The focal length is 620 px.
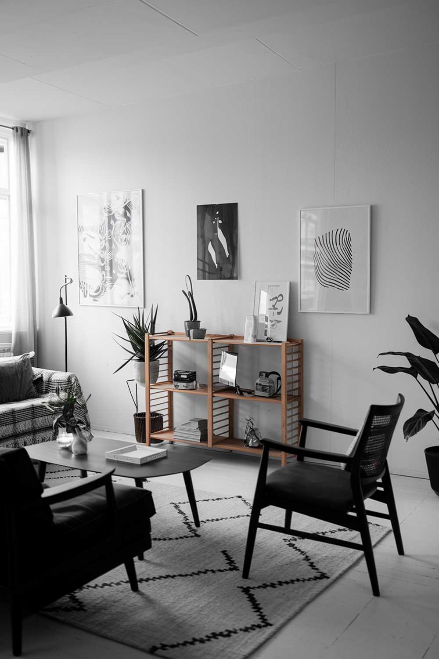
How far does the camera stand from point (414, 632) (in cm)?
237

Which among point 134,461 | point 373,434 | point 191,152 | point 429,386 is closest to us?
point 373,434

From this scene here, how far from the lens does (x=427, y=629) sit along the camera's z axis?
7.87 feet

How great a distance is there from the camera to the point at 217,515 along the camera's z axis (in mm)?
3643

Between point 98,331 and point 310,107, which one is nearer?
point 310,107

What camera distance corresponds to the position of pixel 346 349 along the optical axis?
4562 mm

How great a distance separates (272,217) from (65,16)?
2.19 metres

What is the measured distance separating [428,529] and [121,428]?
3.09 meters

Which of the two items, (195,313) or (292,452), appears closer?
(292,452)

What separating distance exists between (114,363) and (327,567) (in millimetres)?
3282

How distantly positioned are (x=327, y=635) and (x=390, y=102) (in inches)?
135

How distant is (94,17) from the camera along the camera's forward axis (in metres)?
3.12

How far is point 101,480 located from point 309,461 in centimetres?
255

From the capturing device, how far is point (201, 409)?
208 inches

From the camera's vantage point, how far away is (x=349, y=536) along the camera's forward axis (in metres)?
3.38

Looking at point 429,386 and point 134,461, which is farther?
point 429,386

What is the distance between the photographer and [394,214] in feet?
14.2

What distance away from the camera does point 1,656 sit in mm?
2232

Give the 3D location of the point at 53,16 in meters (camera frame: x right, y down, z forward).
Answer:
(-0.82, -1.55, 3.10)

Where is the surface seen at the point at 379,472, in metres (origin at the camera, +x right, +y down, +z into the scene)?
(0.75, 0.67, 2.92)

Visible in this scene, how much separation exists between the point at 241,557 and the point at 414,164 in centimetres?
281

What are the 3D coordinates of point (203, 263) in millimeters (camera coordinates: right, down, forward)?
(-132, -542, 5160)

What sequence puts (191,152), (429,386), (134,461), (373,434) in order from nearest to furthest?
(373,434)
(134,461)
(429,386)
(191,152)
